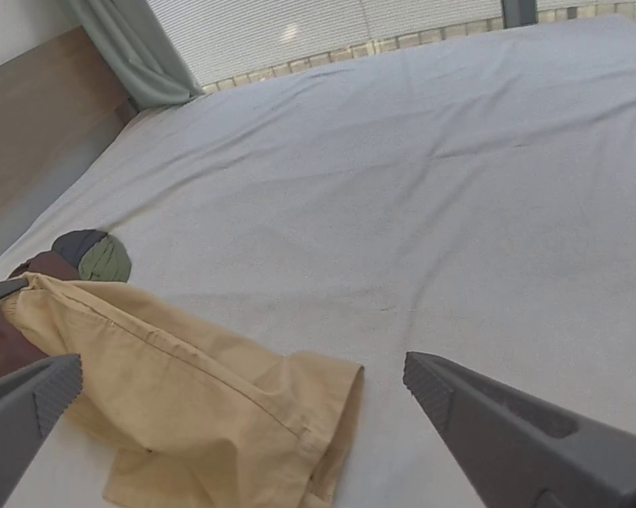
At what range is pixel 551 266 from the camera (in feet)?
1.338

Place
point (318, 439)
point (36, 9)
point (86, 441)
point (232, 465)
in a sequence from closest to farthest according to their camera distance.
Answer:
1. point (232, 465)
2. point (318, 439)
3. point (86, 441)
4. point (36, 9)

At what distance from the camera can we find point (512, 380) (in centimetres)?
34.0

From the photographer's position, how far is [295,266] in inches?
20.60

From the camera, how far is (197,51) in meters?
1.215

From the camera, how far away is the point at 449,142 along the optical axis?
2.050 ft

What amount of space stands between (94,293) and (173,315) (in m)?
0.120

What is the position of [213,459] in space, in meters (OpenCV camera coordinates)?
(-0.084, 0.187, 0.288)

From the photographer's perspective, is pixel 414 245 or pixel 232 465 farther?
pixel 414 245

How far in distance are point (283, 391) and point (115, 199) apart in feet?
2.445

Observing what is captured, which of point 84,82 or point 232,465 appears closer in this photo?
point 232,465

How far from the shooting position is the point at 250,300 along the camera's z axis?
500 mm

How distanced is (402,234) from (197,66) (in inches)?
48.50

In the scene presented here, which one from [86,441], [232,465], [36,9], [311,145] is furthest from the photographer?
[36,9]

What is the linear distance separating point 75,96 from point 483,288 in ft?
4.692

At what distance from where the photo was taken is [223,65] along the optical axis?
1263 millimetres

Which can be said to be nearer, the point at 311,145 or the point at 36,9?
the point at 311,145

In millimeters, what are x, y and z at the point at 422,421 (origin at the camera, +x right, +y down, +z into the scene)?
(106, 166, 341)

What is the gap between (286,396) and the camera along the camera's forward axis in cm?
32.1

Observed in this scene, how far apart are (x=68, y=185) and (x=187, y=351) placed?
3.542 ft

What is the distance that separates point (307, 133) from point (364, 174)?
23.8cm

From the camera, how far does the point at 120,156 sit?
1025mm

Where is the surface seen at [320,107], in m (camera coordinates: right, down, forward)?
(0.015, -0.381, 0.874)
